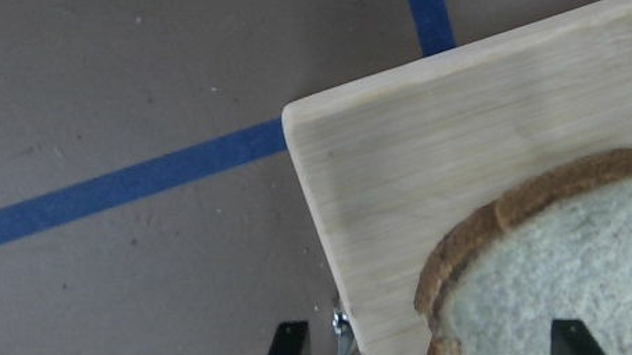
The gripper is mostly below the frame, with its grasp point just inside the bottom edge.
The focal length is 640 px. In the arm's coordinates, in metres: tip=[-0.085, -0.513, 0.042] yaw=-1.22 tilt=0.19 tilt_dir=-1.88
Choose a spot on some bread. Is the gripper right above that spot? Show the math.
Bread: at (617, 241)
Where the gripper would land: (409, 304)
Error right in the image ≈ 0.058 m
Error up in the image ≈ 0.017 m
Image right, in the arm's axes = (cos(yaw), sin(yaw)) = (cos(-1.22), sin(-1.22)) = (0.344, -0.939)
Image up, in the arm's axes = (-sin(yaw), cos(yaw)) = (0.939, 0.344)
Move = error right × image right + error up × image up = 0.058 × (0.344, -0.939) + 0.017 × (0.939, 0.344) = (0.036, -0.049) m
Goal = tip + move = (-0.085, -0.513) + (0.036, -0.049) = (-0.049, -0.562) m
Distance to move = √(0.036² + (-0.049)²) = 0.061 m
Lined up (within 0.02 m)? 0.061 ≥ 0.02, so no
